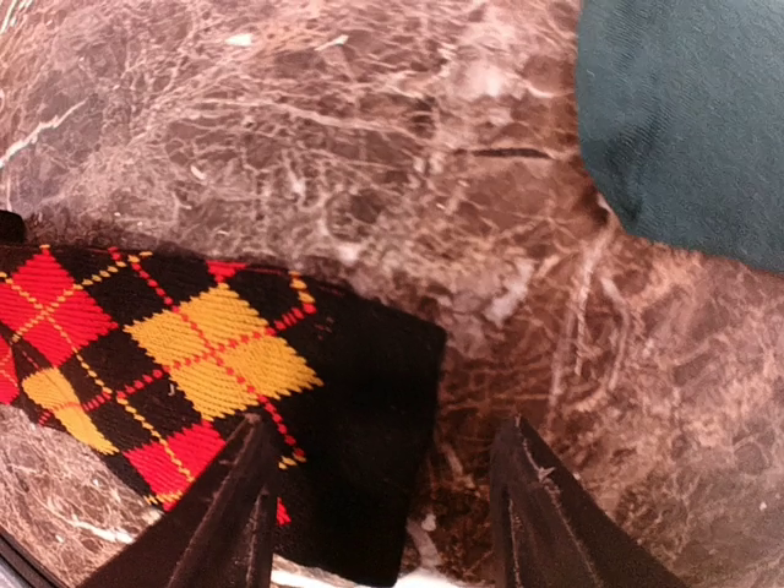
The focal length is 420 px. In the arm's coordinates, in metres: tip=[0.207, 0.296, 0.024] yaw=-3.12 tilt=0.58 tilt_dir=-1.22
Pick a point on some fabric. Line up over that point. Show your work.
Fabric: at (140, 354)
Spot straight below the gripper: (396, 423)
Gap right in the picture: about -0.071 m
Gap up in the picture: about 0.013 m
Picture right, in the arm's axes = (cos(yaw), sin(yaw)) = (cos(-3.12), sin(-3.12)) = (-1.000, -0.022)
Picture up, in the arm's axes = (-sin(yaw), cos(yaw)) = (0.022, -1.000)
Move = gap right * picture right + gap up * picture up = -0.071 * (-1.000, -0.022) + 0.013 * (0.022, -1.000) = (0.071, -0.011) m
Goal = tip + move = (0.207, 0.296) + (0.071, -0.011) = (0.278, 0.285) m
Distance to move = sqrt(0.071^2 + (-0.011)^2) = 0.072 m
Already lined up (within 0.02 m)? 0.072 >= 0.02, so no
